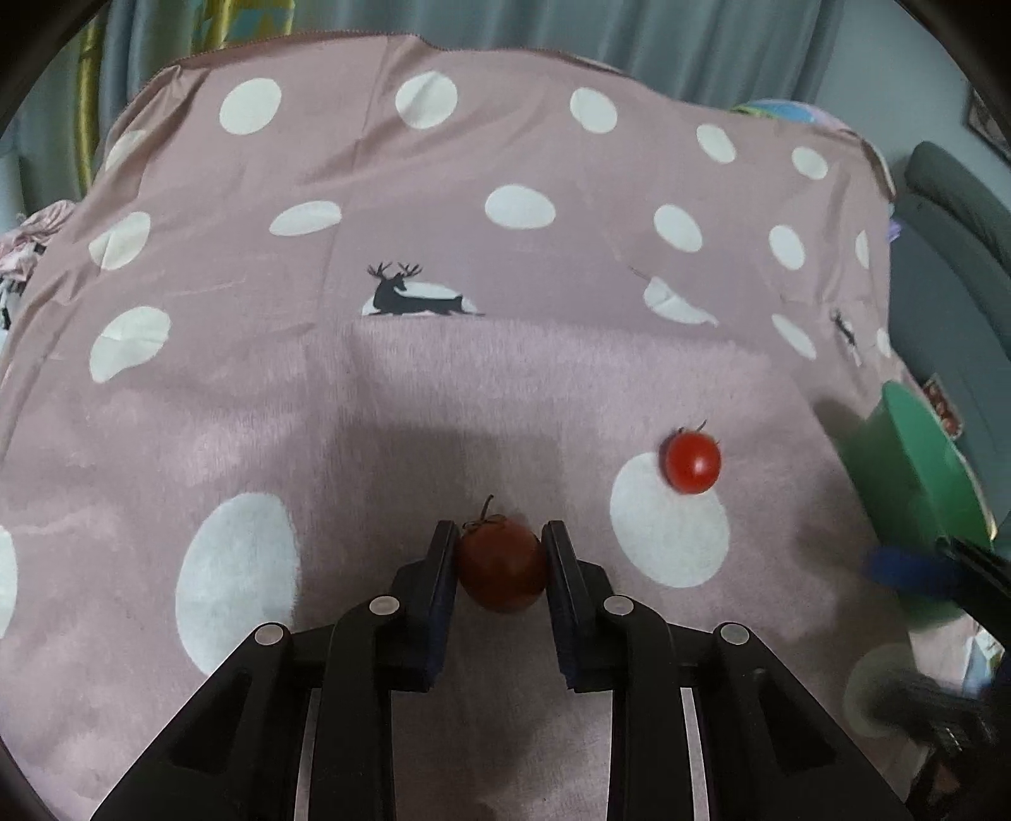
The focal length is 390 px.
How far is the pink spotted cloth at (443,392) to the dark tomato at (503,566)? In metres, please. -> 0.090 m.
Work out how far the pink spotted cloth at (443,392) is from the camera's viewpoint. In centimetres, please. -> 17.0 cm.
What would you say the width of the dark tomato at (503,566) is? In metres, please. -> 0.029 m.
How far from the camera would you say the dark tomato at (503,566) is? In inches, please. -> 4.0 in.
